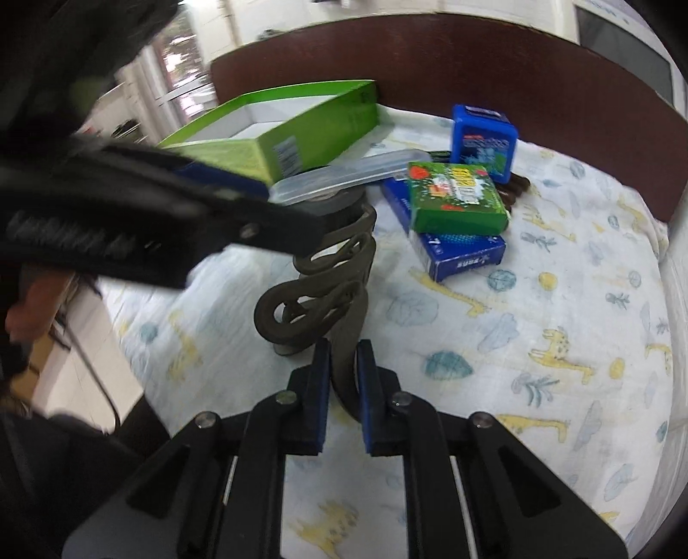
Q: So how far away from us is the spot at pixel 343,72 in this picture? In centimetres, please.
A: 28.4
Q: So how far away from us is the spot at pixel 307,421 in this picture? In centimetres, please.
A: 7.1
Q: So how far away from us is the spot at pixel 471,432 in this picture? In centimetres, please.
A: 6.2
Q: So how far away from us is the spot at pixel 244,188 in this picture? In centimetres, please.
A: 12.8
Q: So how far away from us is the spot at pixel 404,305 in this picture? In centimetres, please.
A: 15.1
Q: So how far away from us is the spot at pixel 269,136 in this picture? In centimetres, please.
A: 18.4
